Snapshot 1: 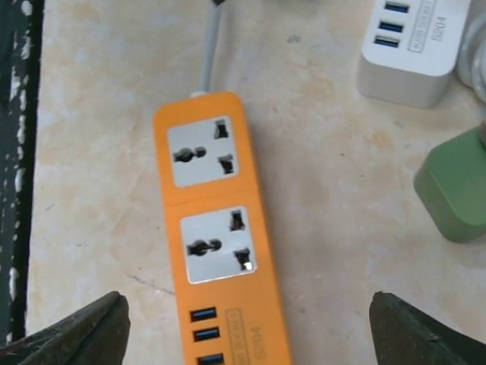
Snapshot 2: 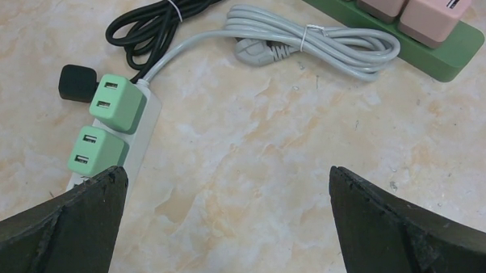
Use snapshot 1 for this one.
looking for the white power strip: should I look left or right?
right

